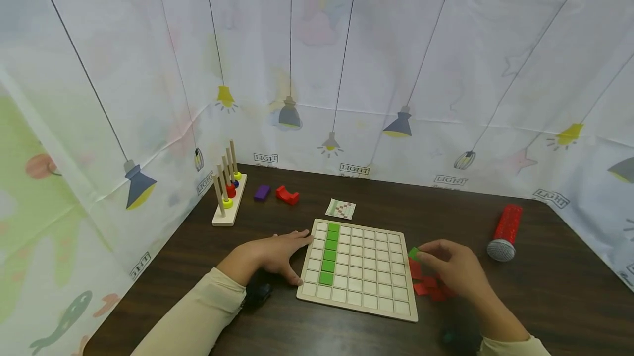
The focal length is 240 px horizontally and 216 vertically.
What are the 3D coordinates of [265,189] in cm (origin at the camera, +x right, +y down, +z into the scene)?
(-12.6, 3.3, 70.4)

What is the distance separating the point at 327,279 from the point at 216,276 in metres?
0.217

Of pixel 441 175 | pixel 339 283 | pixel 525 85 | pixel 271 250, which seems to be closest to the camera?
pixel 271 250

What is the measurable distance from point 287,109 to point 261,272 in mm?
467

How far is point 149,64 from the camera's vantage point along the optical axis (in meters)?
0.372

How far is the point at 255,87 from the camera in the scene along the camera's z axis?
650mm

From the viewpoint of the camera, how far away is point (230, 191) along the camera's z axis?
0.661 meters

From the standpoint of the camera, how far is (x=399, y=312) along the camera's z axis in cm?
44.0

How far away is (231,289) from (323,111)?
1.660 feet

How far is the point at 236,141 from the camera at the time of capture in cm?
78.8

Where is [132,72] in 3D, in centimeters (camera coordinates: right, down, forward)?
(-24.8, -16.6, 34.3)

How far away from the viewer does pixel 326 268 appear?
0.510 metres

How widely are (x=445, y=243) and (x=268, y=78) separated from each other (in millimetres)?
579

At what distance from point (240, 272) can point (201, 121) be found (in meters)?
0.434

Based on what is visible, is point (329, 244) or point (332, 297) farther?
point (329, 244)

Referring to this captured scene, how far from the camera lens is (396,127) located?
2.118 ft

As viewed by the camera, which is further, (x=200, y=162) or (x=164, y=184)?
(x=200, y=162)

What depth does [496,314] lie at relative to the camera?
1.145 ft

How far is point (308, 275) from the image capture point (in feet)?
1.629

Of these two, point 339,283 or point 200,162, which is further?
point 200,162

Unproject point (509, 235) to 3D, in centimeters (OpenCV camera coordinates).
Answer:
(46.1, 14.5, 55.9)

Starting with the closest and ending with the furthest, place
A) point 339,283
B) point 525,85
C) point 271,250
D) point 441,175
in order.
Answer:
point 271,250, point 339,283, point 525,85, point 441,175

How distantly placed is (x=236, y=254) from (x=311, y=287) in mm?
169
